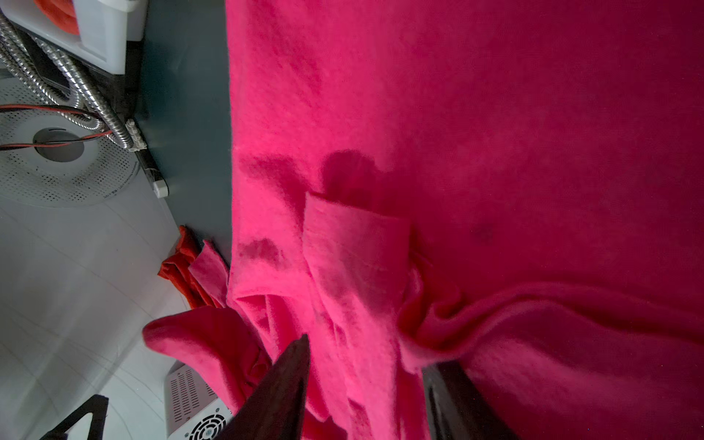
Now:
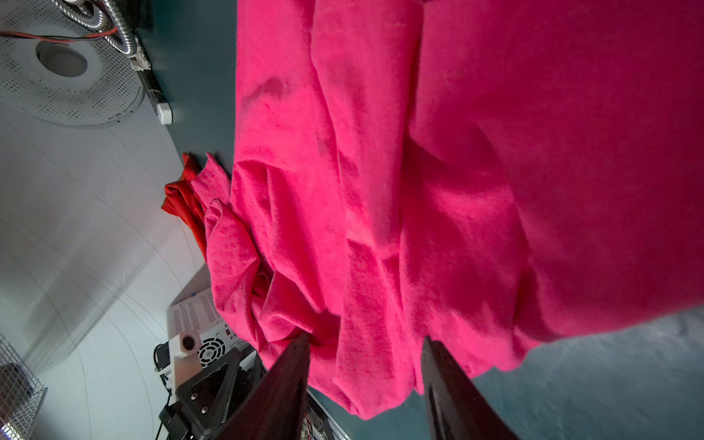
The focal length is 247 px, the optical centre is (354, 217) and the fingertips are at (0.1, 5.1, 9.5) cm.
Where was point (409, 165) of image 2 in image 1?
[404, 386]
